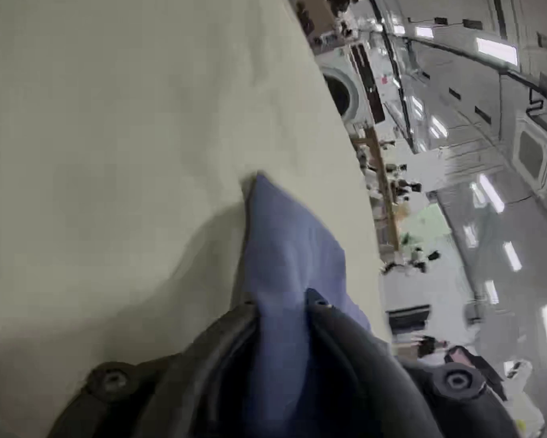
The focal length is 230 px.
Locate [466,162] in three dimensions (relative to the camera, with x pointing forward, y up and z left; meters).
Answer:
(5.127, 1.532, -5.868)

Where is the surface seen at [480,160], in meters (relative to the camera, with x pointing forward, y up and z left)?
(4.895, 1.564, -6.368)

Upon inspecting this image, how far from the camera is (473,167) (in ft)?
16.769

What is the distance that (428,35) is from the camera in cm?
386.1

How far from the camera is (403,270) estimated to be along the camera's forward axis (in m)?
3.814

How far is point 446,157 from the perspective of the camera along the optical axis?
534.4 cm

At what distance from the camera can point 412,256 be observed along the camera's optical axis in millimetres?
3706

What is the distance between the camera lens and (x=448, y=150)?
17.781ft

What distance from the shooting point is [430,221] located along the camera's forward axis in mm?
4601

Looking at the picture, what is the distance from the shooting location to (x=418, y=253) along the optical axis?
3.685 meters

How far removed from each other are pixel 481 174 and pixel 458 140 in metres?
2.404

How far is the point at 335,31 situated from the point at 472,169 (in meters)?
7.136

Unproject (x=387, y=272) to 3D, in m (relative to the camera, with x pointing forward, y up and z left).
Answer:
(4.206, -1.149, -2.290)

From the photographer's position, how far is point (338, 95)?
1.296m
